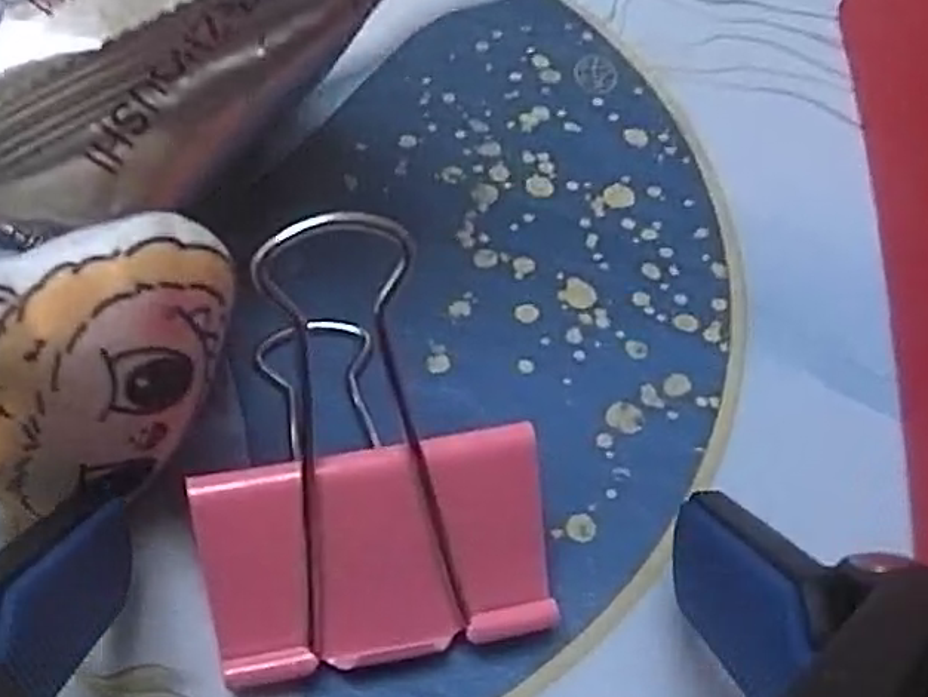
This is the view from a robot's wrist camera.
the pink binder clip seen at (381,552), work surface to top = 2.6 centimetres.
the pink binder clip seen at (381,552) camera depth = 15.2 centimetres.
